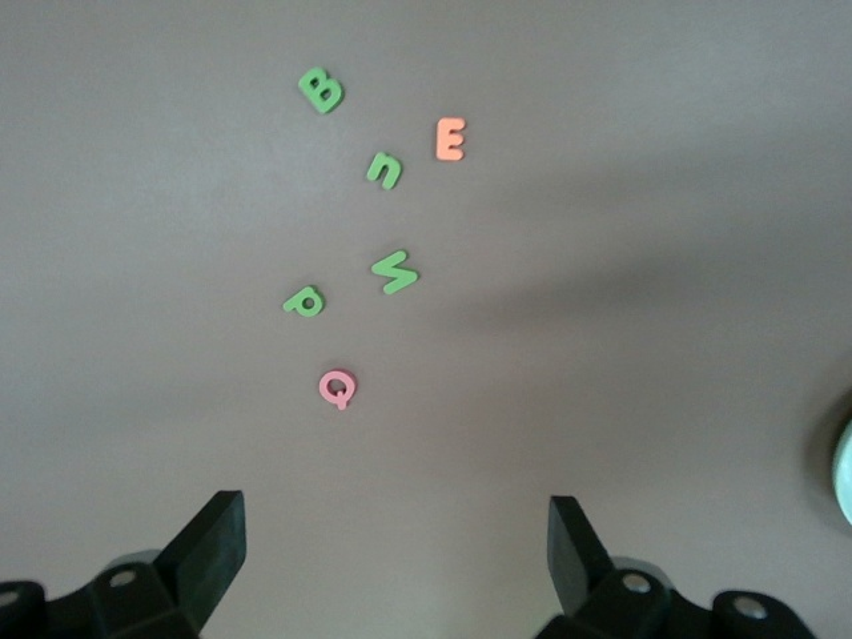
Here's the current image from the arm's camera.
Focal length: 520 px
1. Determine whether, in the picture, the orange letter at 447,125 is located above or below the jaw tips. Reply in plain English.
The orange letter at 447,125 appears above the jaw tips in the picture.
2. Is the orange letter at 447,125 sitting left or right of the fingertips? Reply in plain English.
It's right for the orange letter at 447,125.
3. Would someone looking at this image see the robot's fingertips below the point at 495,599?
No.
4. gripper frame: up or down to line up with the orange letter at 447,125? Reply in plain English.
Shift up.
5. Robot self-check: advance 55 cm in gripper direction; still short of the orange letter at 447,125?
No
